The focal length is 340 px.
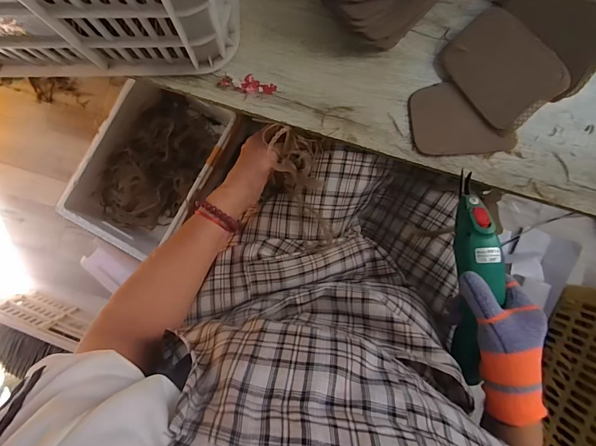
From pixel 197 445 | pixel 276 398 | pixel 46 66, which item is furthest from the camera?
pixel 46 66

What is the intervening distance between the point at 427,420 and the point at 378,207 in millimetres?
327

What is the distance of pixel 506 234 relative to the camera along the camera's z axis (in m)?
1.011

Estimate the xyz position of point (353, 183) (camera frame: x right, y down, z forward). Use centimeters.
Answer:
(7.0, -5.0, 43.2)

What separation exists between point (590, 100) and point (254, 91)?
417 mm

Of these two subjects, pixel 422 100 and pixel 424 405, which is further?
pixel 422 100

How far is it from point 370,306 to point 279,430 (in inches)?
7.23

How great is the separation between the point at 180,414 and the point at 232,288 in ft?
0.701

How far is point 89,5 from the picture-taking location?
0.254 m

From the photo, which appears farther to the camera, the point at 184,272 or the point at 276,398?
the point at 184,272

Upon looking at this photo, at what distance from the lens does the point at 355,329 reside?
365 mm

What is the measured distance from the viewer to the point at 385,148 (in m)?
0.411

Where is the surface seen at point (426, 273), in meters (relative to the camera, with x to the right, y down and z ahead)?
(0.167, 0.065, 0.454)

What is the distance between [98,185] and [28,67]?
497 millimetres

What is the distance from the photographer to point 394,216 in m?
0.506

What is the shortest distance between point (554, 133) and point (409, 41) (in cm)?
21.4

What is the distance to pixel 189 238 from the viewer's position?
387mm

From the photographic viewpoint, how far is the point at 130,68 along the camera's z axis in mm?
369

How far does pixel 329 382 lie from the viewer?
0.771 feet

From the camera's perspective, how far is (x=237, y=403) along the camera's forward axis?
210mm

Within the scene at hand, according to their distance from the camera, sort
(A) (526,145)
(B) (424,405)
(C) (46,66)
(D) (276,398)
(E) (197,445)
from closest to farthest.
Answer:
(E) (197,445) < (D) (276,398) < (B) (424,405) < (C) (46,66) < (A) (526,145)

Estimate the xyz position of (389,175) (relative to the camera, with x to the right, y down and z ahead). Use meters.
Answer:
(0.125, -0.065, 0.469)
